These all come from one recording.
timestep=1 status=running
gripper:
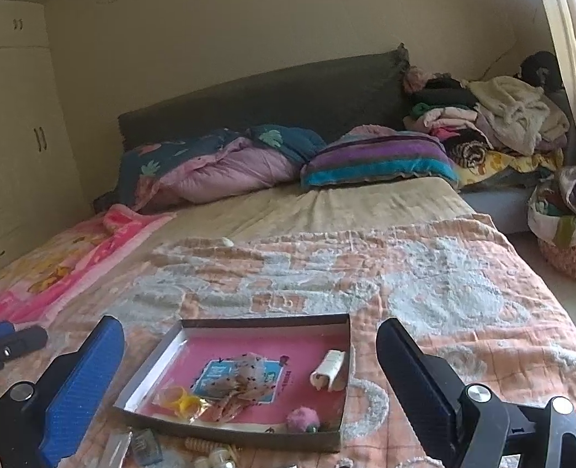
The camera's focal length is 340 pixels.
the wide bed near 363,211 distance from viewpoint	1.04 m
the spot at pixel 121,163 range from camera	1.59 m
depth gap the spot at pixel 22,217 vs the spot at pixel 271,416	1.69 m
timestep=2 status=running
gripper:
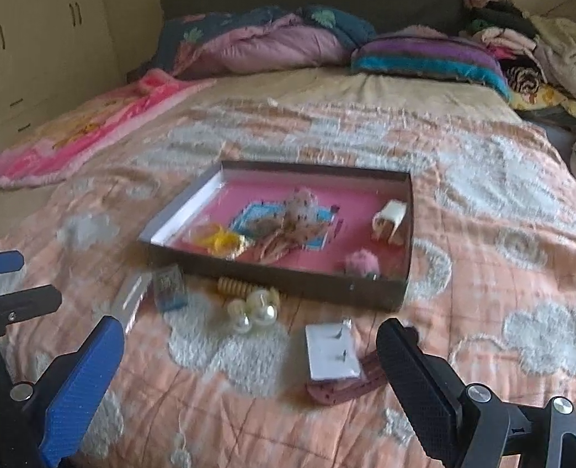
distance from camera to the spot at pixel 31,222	0.50 m
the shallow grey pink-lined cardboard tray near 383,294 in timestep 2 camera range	0.30 m
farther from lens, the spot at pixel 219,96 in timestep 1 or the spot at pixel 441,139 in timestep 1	The spot at pixel 219,96 in timestep 1
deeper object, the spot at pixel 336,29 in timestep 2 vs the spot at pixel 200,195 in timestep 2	The spot at pixel 336,29 in timestep 2
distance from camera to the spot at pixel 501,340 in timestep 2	0.26 m
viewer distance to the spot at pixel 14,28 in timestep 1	1.81 m
